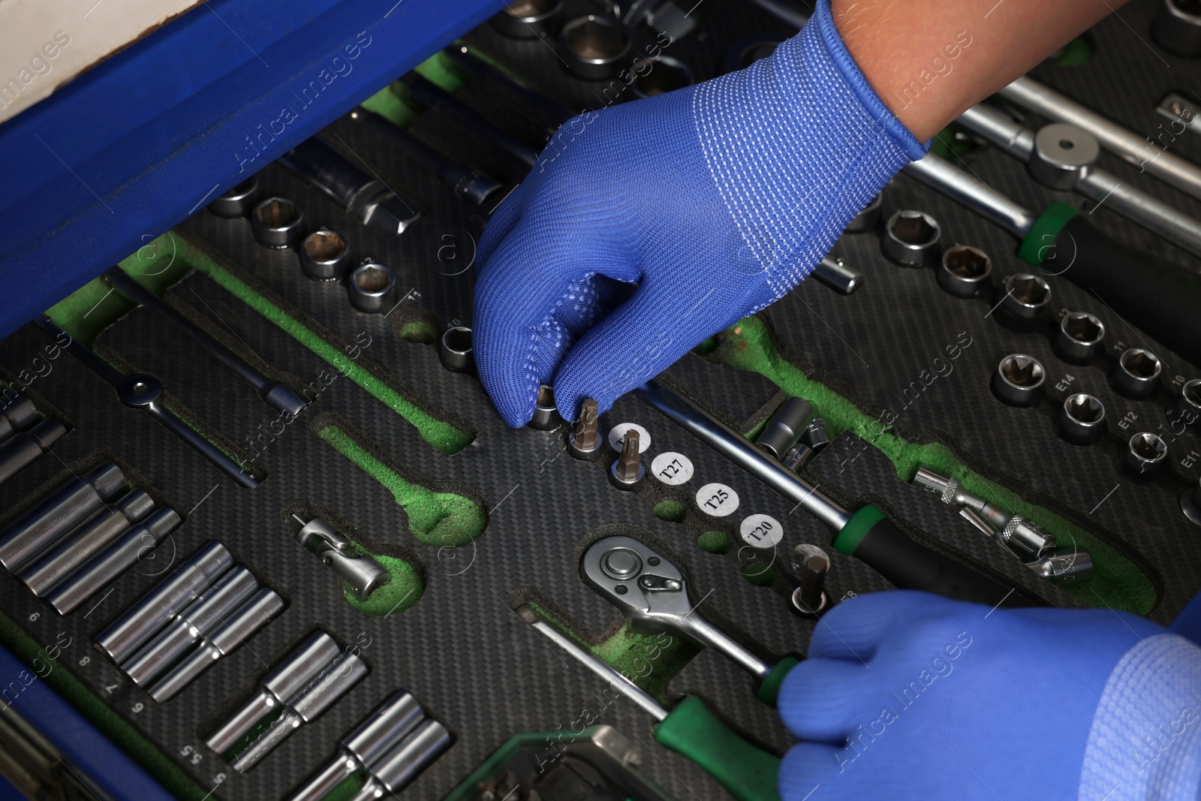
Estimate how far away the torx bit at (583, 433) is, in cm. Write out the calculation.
Edge pixels: (592, 398), (581, 459)
Physical size parallel to the image plane: about 2.2 cm
Size in pixels = sqrt((592 - 581)^2 + (459 - 398)^2) = 62 px
Focal length: about 2770 px
Distance = focal length * physical size / size in pixels = 2770 * 2.2 / 62 = 98.3 cm
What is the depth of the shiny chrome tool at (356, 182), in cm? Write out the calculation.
Edge pixels: (295, 147), (406, 229)
Physical size parallel to the image plane: about 5.1 cm
Size in pixels = sqrt((406 - 295)^2 + (229 - 147)^2) = 138 px
Distance = focal length * physical size / size in pixels = 2770 * 5.1 / 138 = 102.4 cm
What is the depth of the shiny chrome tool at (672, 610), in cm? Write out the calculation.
Edge pixels: (590, 544), (778, 690)
Physical size parallel to the image plane: about 8.0 cm
Size in pixels = sqrt((778 - 590)^2 + (690 - 544)^2) = 238 px
Distance = focal length * physical size / size in pixels = 2770 * 8.0 / 238 = 93.1 cm
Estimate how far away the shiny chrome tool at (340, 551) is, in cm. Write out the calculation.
Edge pixels: (293, 513), (376, 589)
Physical size parallel to the image plane: about 3.8 cm
Size in pixels = sqrt((376 - 293)^2 + (589 - 513)^2) = 113 px
Distance = focal length * physical size / size in pixels = 2770 * 3.8 / 113 = 93.2 cm
